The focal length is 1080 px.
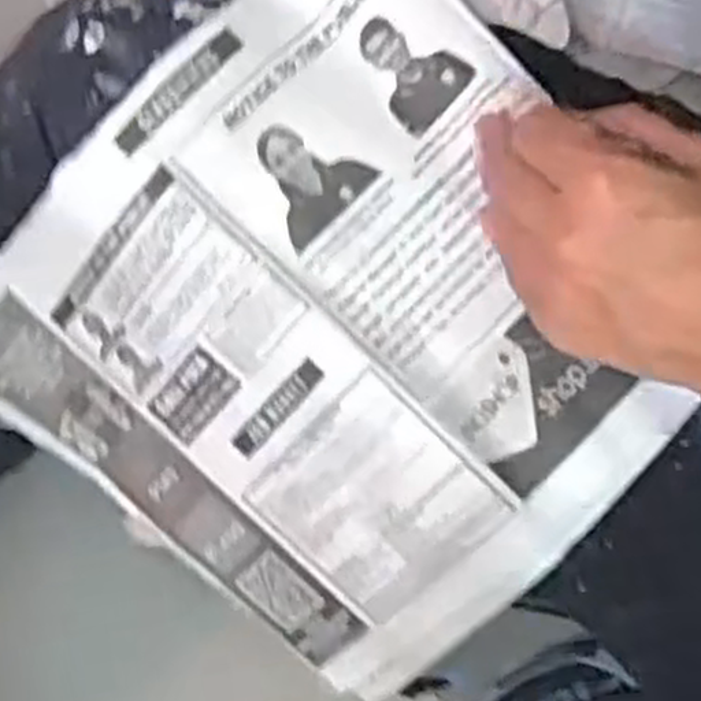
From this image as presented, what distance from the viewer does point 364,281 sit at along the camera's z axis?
469 millimetres

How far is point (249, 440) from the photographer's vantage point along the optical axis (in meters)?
0.485

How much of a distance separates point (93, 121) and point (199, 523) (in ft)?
0.620

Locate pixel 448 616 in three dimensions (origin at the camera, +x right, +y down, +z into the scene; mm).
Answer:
(44, 120, 477)

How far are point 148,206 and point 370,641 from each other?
0.733ft

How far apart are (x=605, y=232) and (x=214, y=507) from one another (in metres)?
0.225

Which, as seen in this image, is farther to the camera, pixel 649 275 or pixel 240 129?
pixel 240 129

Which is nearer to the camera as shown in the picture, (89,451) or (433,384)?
(433,384)

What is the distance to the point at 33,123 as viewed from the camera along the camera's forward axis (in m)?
0.472

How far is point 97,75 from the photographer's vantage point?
463 mm

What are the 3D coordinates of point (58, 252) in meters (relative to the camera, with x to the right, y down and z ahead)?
(-0.131, -0.043, 0.481)

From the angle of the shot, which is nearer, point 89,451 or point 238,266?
point 238,266

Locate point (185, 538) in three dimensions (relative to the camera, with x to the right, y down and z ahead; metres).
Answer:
(-0.080, 0.092, 0.515)

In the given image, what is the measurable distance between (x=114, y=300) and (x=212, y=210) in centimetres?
6.4

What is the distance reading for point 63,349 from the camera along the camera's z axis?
1.636ft

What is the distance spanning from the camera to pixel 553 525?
0.455 meters

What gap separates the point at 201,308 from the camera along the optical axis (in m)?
0.471

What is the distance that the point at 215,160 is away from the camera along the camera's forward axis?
0.462 metres

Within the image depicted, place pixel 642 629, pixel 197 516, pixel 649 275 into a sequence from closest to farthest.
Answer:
1. pixel 649 275
2. pixel 642 629
3. pixel 197 516

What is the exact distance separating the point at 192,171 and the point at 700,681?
0.991 ft

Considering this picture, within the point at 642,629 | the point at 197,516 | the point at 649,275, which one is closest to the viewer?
the point at 649,275

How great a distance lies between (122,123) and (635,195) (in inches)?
8.46

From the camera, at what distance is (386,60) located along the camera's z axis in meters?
0.484
